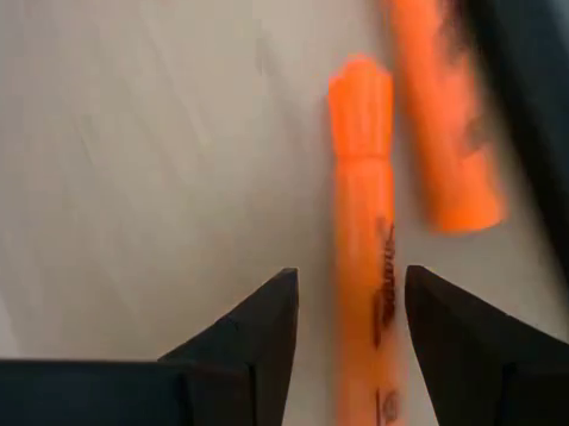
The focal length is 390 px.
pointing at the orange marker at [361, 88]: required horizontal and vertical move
right by 0.3 centimetres; up by 5.1 centimetres
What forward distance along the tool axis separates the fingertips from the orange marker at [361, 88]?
1.6 centimetres
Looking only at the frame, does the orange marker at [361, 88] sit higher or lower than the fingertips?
higher
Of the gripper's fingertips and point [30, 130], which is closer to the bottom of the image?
the gripper's fingertips
